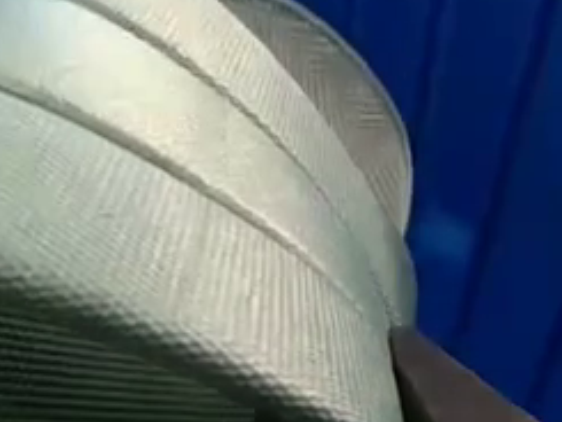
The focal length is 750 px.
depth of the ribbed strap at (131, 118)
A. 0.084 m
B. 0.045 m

A

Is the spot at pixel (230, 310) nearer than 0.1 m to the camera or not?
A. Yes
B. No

A

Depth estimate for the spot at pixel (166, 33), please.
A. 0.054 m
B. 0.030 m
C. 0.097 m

C

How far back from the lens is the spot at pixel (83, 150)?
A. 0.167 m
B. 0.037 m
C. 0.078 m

C

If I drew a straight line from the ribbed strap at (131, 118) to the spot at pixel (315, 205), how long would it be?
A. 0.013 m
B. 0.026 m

B

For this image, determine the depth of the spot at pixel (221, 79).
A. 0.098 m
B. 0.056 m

A

